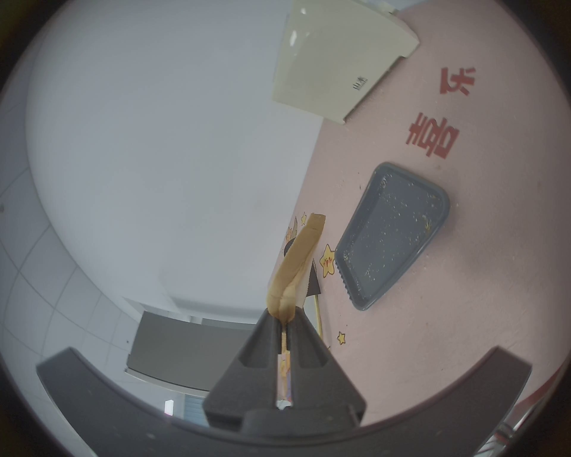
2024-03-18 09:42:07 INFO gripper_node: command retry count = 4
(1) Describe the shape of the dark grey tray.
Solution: It is a shallow rectangle with rounded corners.
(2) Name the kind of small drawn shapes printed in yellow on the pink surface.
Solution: Stars
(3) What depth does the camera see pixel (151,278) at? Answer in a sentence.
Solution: The estimated depth of pixel (151,278) from the camera is 895mm.
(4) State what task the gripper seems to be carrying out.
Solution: It seems to be holding a tan, elongated item near a grey tray, perhaps to pick it up or put it down.
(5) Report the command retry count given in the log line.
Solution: 4 retries
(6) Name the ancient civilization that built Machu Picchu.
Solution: The Inca
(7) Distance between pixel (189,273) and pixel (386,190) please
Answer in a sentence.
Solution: Pixel (189,273) and pixel (386,190) are 1041mm apart.
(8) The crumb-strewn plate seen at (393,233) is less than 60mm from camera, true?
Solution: No
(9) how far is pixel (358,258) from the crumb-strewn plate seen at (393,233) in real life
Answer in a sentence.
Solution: distance from the crumb-strewn plate seen at (393,233) to pixel (358,258) is roughly 64mm
